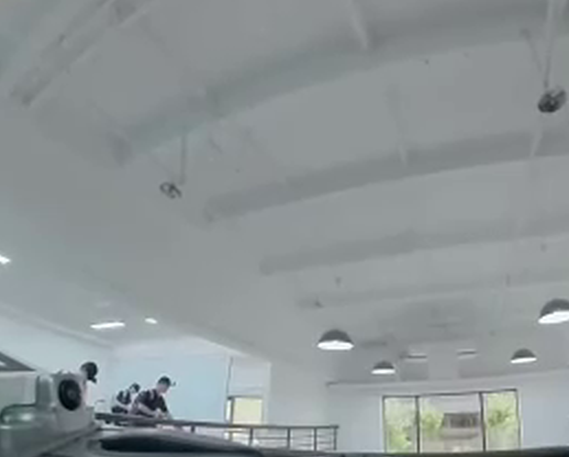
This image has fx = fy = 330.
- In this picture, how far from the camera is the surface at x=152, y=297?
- 4070 mm
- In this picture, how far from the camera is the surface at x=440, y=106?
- 2833 mm
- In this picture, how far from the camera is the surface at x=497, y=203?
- 3673 mm
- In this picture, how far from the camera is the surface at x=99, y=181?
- 3688 mm
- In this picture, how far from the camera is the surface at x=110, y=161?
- 3735 mm
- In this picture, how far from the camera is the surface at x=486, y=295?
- 4857 mm
